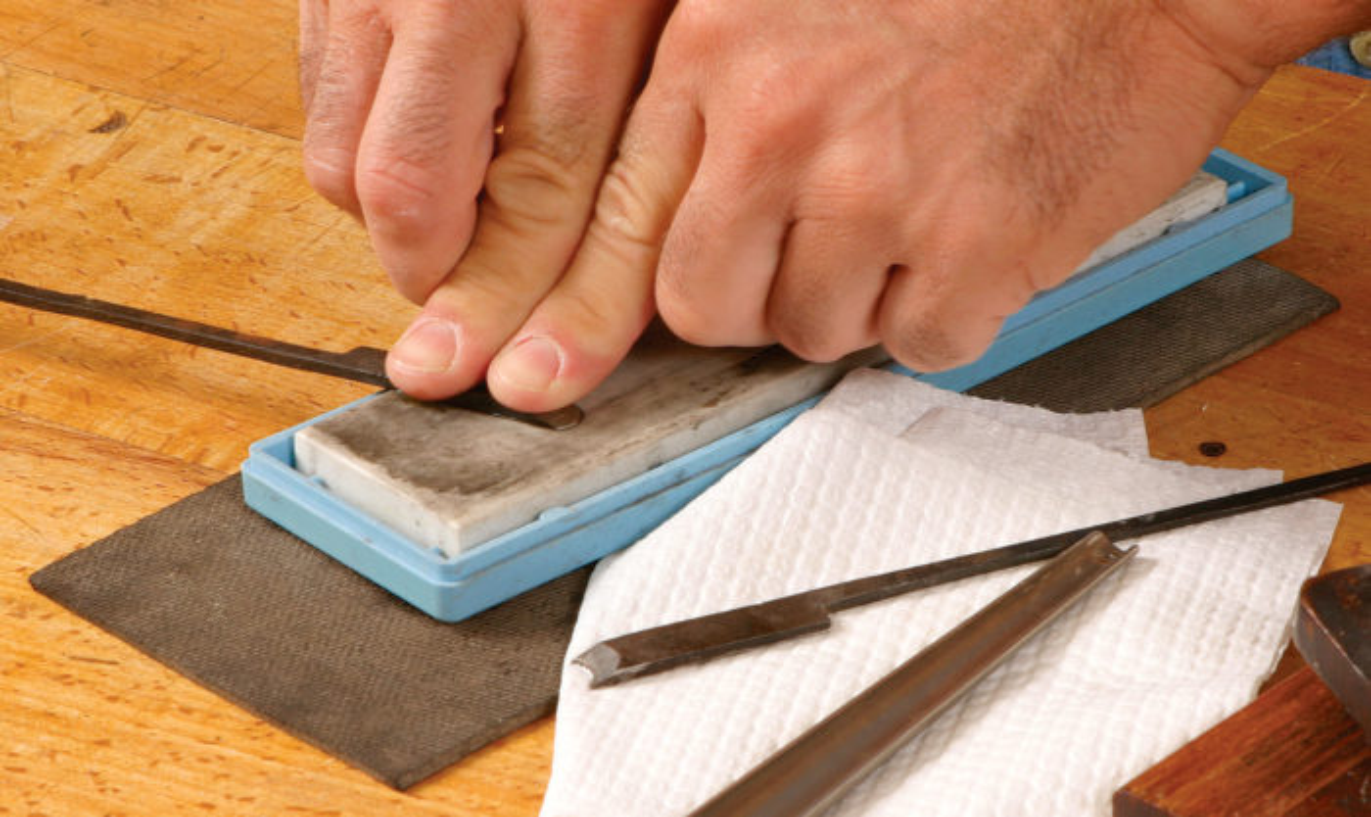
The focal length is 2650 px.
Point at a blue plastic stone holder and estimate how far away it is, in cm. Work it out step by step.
Position in the image: (721, 455)
Edge pixels: (353, 565), (1285, 228)
Span in pixels = √((1285 − 353)² + (565 − 228)²) = 991 px
True span ≈ 18.8 cm
Distance = focal length × true span ÷ span in pixels = 2650 × 18.8 ÷ 991 = 50.3 cm
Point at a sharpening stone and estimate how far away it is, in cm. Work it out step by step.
Position in the image: (615, 432)
Edge pixels: (326, 486), (1219, 204)
Span in pixels = √((1219 − 326)² + (486 − 204)²) = 936 px
True span ≈ 17.8 cm
Distance = focal length × true span ÷ span in pixels = 2650 × 17.8 ÷ 936 = 50.4 cm
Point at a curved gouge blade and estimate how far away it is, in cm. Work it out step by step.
Position in the image: (704, 637)
Edge pixels: (572, 663), (827, 610)
Span in pixels = √((827 − 572)² + (663 − 610)²) = 260 px
True span ≈ 4.6 cm
Distance = focal length × true span ÷ span in pixels = 2650 × 4.6 ÷ 260 = 46.9 cm
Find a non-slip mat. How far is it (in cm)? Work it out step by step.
Position in the image: (512, 655)
Edge pixels: (169, 665), (1334, 302)
Span in pixels = √((1334 − 169)² + (665 − 302)²) = 1220 px
True span ≈ 22.0 cm
Distance = focal length × true span ÷ span in pixels = 2650 × 22.0 ÷ 1220 = 47.8 cm
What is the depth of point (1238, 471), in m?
0.52
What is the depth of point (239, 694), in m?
0.46
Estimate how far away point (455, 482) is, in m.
0.49
